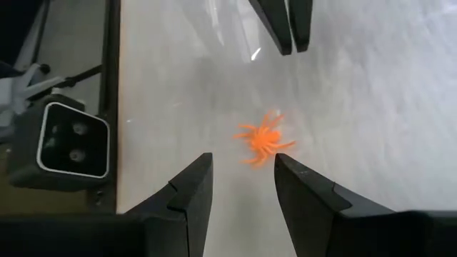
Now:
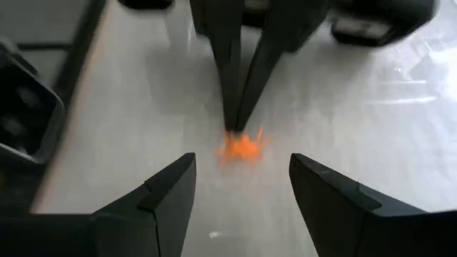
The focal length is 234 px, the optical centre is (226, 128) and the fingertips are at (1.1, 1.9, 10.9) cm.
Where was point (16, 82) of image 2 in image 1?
[69, 120]
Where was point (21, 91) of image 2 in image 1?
[77, 127]
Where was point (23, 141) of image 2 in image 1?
[90, 166]
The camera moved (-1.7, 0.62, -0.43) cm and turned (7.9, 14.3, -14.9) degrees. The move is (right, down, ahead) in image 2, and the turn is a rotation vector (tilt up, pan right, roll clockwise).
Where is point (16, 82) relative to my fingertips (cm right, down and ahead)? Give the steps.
Match in image 1: (69, 120)
Lens distortion: small
Without the rotation = (69, 120) rotated by (-7.9, -14.3, 14.9) degrees = (-27, 96)
Disparity in x = -27 - 16 = -43 px
Pixels from centre = -27 - 226 = -253 px
Depth = (focal length * move right - pixels from centre * move ahead) / disparity = (234 * (-1.7) - (-253) * (-0.43)) / (-43) = (-397.8 - 108.79) / (-43) = -506.59 / (-43) = 11.8 cm
Right of the camera ≈ -10.8 cm
Down from the camera ≈ -2.3 cm
From the fingertips = (right, down, depth) - fingertips = (-10.8, -2.3, 11.8) - (1.1, 1.9, 10.9) = (-11.9, -4.2, 0.9) cm
Is that point where the fingertips would close? no
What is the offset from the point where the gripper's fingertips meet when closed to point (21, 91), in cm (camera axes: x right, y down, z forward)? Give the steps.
Match in image 1: (77, 127)
Lens distortion: small
Without the rotation = (77, 127) rotated by (-7.9, -14.3, 14.9) degrees = (-19, 107)
Disparity in x = -19 - 21 = -40 px
Pixels from centre = -19 - 226 = -245 px
Depth = (focal length * move right - pixels from centre * move ahead) / disparity = (234 * (-1.7) - (-245) * (-0.43)) / (-40) = (-397.8 - 105.35) / (-40) = -503.15 / (-40) = 12.6 cm
Right of the camera ≈ -11.2 cm
Down from the camera ≈ -2.0 cm
From the fingertips = (right, down, depth) - fingertips = (-11.2, -2.0, 12.6) - (1.1, 1.9, 10.9) = (-12.3, -3.9, 1.7) cm
Is that point where the fingertips would close? no
